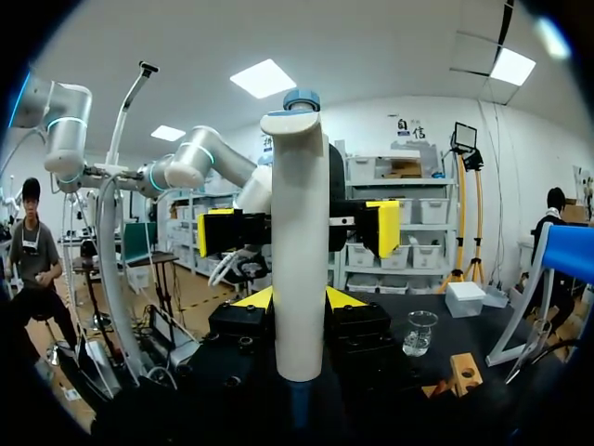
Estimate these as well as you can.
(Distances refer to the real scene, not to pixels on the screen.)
d(point (380, 113), point (214, 183)) - 2.52 m
point (214, 183) camera distance - 2.70 m
range to point (152, 292) - 1.94 m
camera depth of point (457, 298) - 0.37 m
farther object (point (380, 113) | point (369, 151)) - Point (380, 113)
measured depth of point (377, 125) - 2.17 m
point (346, 148) distance from lens - 2.35 m
measured distance point (152, 292) to point (346, 148) - 3.23 m
